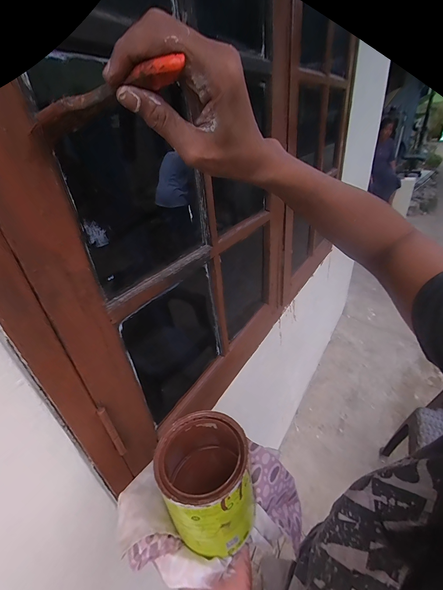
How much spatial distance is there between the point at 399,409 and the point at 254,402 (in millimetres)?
941

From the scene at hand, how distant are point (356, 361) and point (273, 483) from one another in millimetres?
1889

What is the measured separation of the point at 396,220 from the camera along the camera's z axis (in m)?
0.29

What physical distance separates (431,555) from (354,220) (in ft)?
0.90

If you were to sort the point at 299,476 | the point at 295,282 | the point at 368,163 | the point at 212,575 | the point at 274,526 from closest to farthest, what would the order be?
the point at 212,575 → the point at 274,526 → the point at 295,282 → the point at 299,476 → the point at 368,163

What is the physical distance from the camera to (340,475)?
1321mm

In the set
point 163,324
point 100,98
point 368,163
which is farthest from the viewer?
point 368,163

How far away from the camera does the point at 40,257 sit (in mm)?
263

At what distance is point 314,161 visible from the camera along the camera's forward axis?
1.02m

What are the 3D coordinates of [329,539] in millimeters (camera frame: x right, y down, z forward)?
(111, 249, 270)

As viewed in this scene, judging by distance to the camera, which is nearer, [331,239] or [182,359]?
[331,239]

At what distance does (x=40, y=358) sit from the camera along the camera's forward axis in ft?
0.92

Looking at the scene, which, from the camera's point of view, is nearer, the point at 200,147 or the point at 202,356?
the point at 200,147

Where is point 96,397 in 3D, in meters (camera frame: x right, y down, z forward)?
(-0.169, 0.140, 0.360)

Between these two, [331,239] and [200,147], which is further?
[331,239]

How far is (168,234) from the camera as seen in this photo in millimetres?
477

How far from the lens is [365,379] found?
1818mm

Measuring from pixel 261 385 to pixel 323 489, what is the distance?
0.55m

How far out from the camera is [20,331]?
261mm

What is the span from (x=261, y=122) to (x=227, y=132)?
0.46 metres

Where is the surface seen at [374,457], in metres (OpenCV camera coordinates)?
(0.814, 0.870, 1.411)

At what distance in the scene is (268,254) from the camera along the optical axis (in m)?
0.77

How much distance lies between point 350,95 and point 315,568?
149.5cm
